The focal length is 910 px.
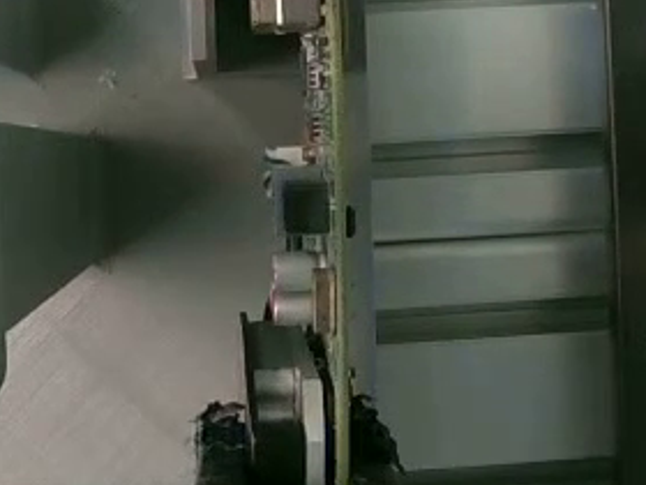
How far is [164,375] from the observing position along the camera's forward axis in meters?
0.21

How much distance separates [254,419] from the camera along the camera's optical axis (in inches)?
5.46

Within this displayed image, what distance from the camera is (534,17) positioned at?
218 millimetres

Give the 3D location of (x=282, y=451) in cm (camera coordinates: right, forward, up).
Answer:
(-0.6, 13.7, -3.1)

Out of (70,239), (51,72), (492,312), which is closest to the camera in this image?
(70,239)

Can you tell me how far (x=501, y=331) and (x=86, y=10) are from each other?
125mm

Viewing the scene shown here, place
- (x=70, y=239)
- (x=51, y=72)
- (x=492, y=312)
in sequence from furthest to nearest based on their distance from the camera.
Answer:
(x=492, y=312), (x=51, y=72), (x=70, y=239)

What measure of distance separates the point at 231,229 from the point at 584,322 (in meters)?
0.09

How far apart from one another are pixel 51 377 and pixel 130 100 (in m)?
0.07

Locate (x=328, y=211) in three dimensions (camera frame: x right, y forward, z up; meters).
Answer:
(0.001, 0.144, 0.005)

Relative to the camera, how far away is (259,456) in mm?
137

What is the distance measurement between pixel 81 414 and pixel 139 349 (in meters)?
0.02

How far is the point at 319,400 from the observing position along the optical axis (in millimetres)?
139

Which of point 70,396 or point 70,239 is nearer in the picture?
point 70,239

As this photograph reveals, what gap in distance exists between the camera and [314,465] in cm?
13.5

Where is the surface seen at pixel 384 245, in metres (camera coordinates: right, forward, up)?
(0.014, 0.222, -0.001)

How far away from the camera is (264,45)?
20.0 centimetres

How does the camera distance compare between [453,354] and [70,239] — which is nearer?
[70,239]

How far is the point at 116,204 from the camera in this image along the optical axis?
0.688 feet

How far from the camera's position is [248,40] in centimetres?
19.8

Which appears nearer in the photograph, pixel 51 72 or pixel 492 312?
pixel 51 72

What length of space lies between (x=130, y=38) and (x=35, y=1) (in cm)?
2.3

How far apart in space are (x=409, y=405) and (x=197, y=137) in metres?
0.08
